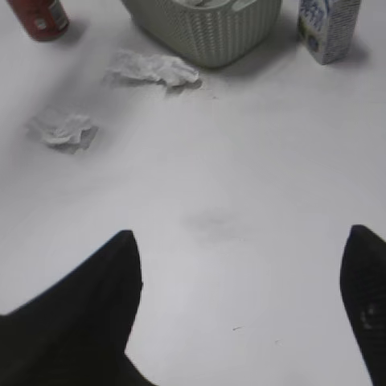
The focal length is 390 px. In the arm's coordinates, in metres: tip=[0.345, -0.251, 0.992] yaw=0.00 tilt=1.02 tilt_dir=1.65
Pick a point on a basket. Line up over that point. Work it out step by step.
Basket: pixel (216, 36)
Going straight down, the gripper lands at: (275, 368)
Offset right in the image: about -0.038 m
Offset up in the image: about 0.305 m
Image right, in the arm's axes = (cos(yaw), sin(yaw)) = (cos(0.00), sin(0.00)) = (1.000, 0.000)
Image up, in the arm's axes = (-sin(yaw), cos(yaw)) = (0.000, 1.000)
Move = offset right * image right + offset up * image up = -0.038 * (1.000, 0.000) + 0.305 * (0.000, 1.000) = (-0.038, 0.305) m
Goal = tip + move = (0.345, -0.251) + (-0.038, 0.305) = (0.307, 0.054) m
Length of the move = sqrt((-0.038)^2 + 0.305^2) = 0.307 m
Already lined up (within 0.02 m)? 0.307 >= 0.02, so no
